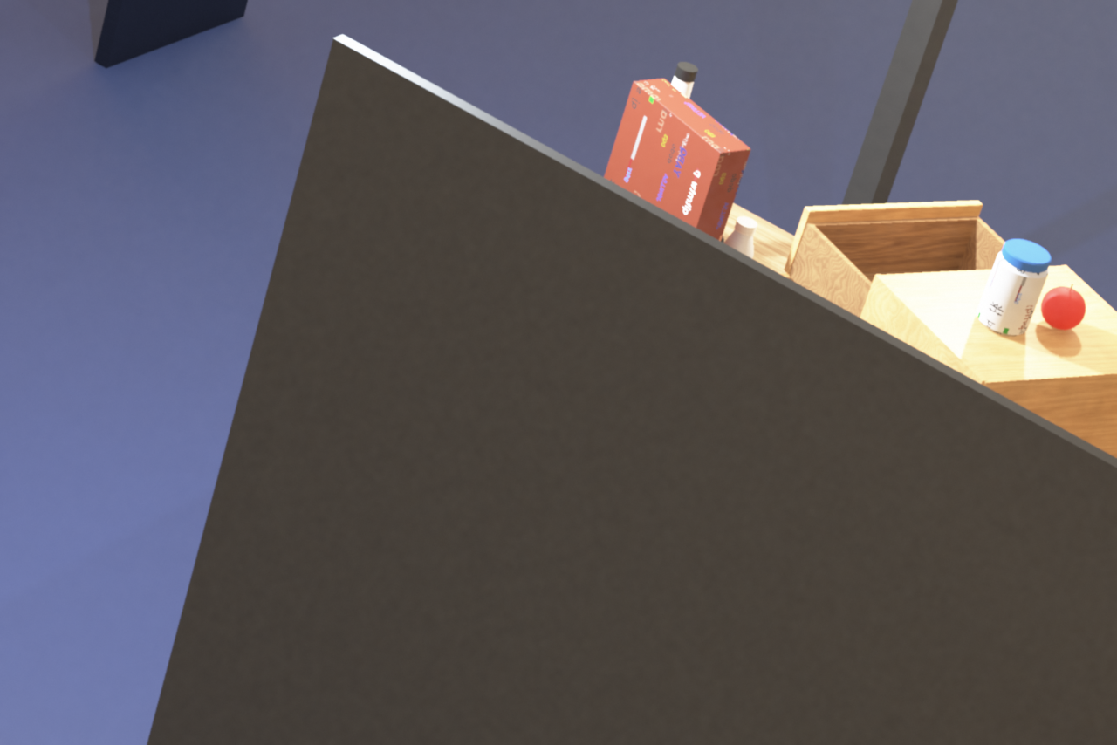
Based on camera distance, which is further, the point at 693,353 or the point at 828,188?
the point at 828,188

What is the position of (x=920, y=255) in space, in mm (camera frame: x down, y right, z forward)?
(-167, 516, 5452)

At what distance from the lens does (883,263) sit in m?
5.424

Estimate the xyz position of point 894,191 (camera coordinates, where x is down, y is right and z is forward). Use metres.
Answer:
(-0.376, 0.699, 7.949)

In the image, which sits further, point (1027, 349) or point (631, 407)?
point (1027, 349)

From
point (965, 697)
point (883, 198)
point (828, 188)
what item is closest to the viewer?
point (965, 697)

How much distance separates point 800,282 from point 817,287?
3.9cm

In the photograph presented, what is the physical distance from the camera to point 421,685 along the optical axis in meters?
4.935

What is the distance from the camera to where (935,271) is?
5479 mm

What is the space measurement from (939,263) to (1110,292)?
94.58 inches

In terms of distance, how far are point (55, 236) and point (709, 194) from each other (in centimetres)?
192.9

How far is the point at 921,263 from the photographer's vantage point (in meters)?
5.464

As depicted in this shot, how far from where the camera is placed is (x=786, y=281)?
4463 millimetres

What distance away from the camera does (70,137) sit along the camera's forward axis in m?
7.195

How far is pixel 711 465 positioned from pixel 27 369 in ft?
7.096

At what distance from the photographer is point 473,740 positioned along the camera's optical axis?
4.915 meters

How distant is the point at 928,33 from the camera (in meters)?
6.784
